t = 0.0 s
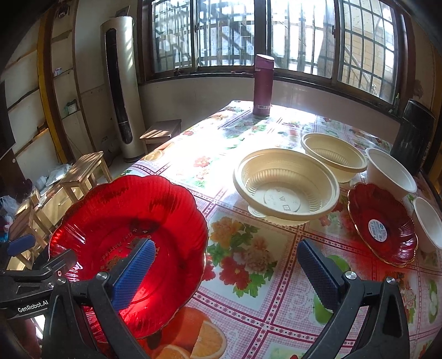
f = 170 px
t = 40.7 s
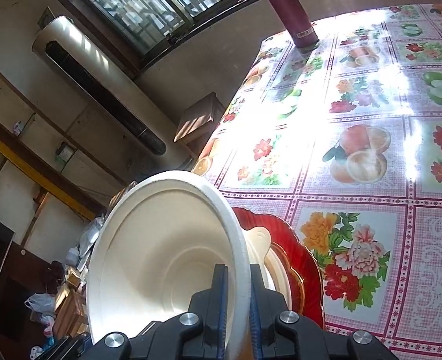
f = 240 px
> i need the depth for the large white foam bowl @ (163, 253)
The large white foam bowl @ (163, 253) sits about 18.0 cm away.
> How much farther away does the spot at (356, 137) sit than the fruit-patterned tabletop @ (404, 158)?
It's 5.5 cm farther away.
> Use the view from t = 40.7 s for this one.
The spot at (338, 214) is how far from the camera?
About 20.9 cm.
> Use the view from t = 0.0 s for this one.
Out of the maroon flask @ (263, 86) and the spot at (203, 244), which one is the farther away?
The maroon flask @ (263, 86) is further away.
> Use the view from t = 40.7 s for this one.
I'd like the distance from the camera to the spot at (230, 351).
Its depth is about 8.4 cm.
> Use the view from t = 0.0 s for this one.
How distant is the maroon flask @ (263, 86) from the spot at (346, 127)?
~36.7 cm
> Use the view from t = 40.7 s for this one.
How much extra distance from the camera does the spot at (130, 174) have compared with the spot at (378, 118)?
It's 177.9 cm farther away.
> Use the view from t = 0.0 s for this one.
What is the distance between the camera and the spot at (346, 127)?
51.3 cm, roughly.
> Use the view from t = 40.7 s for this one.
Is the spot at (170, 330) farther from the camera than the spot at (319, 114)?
No
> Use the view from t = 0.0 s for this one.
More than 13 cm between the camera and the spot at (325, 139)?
Yes
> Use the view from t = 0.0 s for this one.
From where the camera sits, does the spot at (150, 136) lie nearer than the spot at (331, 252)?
No
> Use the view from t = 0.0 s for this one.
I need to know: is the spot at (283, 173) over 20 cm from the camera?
Yes
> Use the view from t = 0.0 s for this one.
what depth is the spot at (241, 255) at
Close to 17.6 cm.
